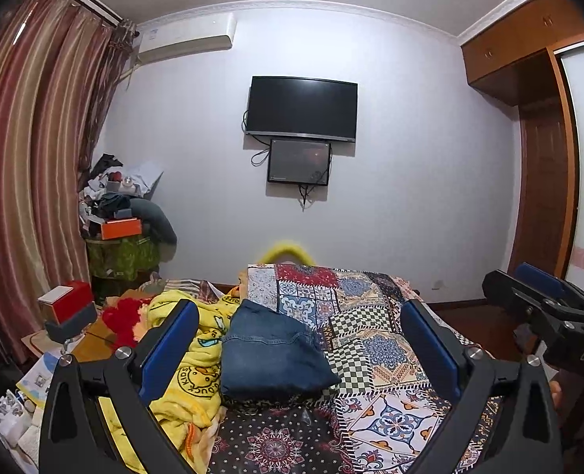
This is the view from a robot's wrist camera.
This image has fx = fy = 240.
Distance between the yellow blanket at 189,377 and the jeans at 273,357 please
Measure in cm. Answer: 19.3
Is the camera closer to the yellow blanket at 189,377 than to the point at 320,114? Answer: yes
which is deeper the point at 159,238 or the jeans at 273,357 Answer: point at 159,238
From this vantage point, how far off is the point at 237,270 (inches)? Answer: 67.2
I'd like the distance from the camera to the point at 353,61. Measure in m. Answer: 1.371
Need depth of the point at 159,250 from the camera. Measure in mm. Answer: 1661
